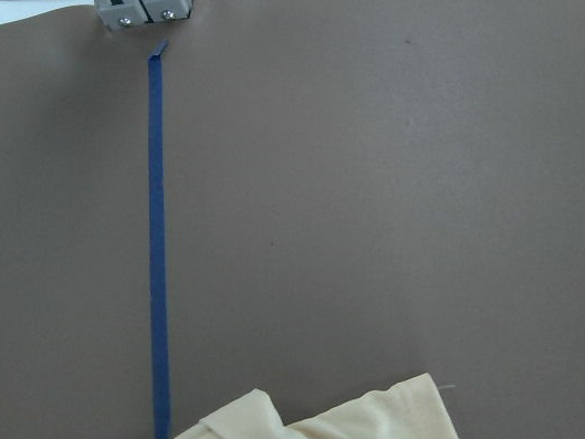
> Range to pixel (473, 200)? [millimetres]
317
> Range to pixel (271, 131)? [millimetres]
351
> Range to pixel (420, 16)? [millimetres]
368
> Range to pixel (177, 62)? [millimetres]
379
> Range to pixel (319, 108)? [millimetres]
352
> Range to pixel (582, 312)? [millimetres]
288
